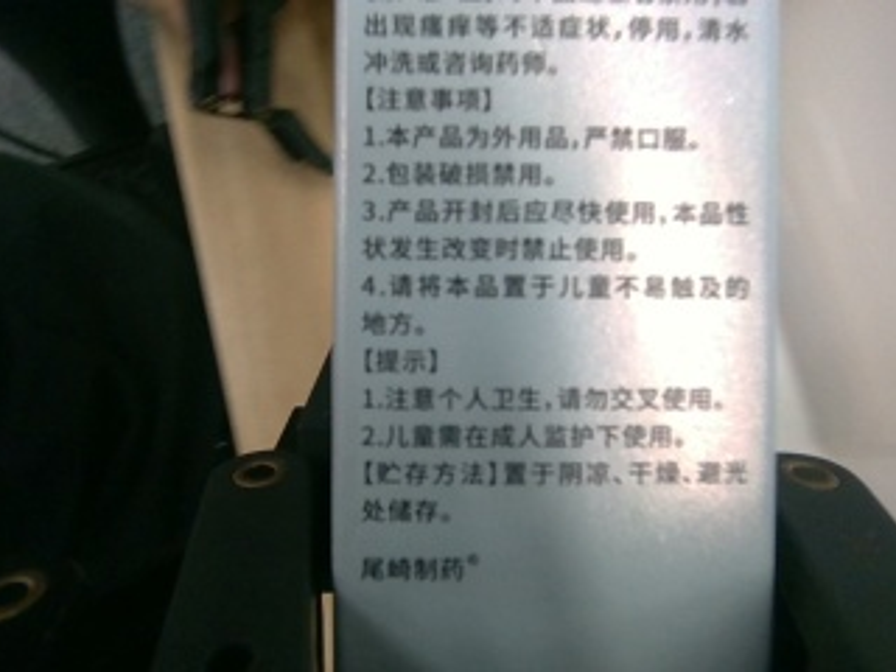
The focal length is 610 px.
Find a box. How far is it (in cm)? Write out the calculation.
Location: (550, 306)
Edge pixels: (338, 334), (772, 337)
Size in the image = √((772 − 338)² + (337 − 334)²) = 434 px
Actual size ≈ 4.6 cm
Distance = focal length × actual size ÷ size in the image = 610 × 4.6 ÷ 434 = 6.5 cm
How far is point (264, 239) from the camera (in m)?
0.30
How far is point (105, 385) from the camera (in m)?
0.31
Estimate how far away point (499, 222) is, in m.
0.06
